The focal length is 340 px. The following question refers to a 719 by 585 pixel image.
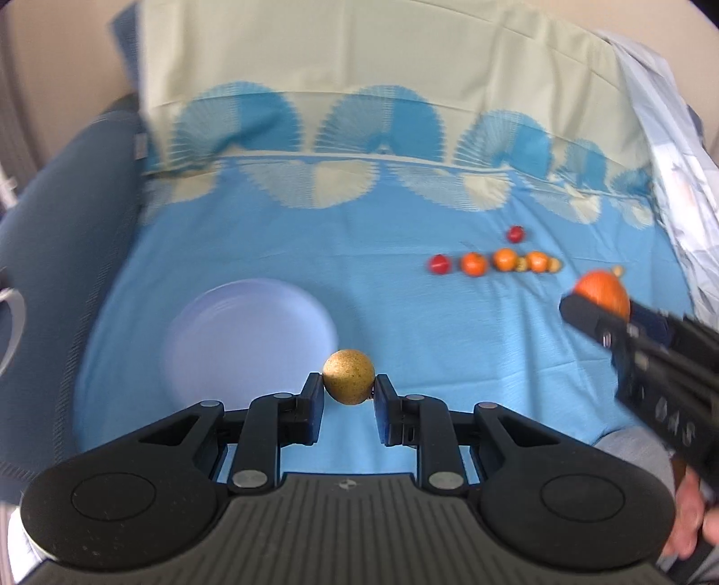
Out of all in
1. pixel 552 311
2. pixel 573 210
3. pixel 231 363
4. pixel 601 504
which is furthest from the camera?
pixel 573 210

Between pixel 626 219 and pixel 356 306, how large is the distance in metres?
0.771

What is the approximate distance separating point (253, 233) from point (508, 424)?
468mm

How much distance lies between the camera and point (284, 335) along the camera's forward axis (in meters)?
0.385

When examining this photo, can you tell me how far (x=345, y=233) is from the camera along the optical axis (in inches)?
19.96

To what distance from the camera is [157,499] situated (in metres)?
0.049

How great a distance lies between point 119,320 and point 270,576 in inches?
17.59

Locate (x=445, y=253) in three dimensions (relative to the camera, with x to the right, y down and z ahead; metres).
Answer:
(0.146, -0.075, 0.501)

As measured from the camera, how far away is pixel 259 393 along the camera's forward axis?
0.339m

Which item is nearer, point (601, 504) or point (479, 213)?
point (601, 504)

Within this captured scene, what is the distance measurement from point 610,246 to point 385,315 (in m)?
0.559

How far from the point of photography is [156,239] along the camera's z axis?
45.8 cm

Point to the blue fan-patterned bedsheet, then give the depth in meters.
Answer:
(405, 342), 0.400 meters

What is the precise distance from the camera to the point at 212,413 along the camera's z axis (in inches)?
3.35

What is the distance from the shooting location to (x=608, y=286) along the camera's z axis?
0.521 feet

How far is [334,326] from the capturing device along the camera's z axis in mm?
407

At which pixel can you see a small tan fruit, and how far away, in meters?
[348,377], 0.138 meters

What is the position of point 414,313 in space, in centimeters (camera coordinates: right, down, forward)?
(8.3, 1.5, 42.9)

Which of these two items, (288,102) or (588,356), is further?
(288,102)

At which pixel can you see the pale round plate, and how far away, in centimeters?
(225,324), 38.3 centimeters
